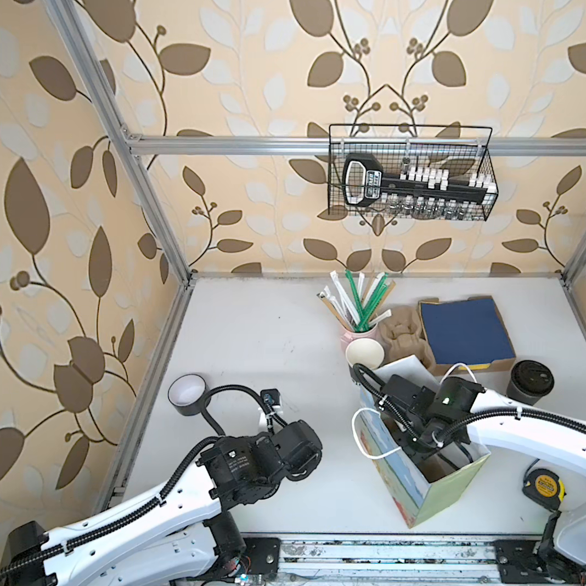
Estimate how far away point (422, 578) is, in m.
0.745
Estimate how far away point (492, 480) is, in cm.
85.4
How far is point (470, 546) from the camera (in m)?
0.778
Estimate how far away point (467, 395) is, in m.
0.564
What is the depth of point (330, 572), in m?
0.746
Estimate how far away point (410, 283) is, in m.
1.250
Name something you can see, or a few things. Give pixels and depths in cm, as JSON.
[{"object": "white wrapped straw", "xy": [348, 304], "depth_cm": 98.5}, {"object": "yellow tape measure", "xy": [543, 485], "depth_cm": 81.1}]
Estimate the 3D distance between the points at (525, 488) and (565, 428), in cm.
42.6
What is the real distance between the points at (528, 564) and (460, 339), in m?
0.488
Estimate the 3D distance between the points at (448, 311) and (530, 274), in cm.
35.9
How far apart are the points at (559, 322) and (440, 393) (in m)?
0.707
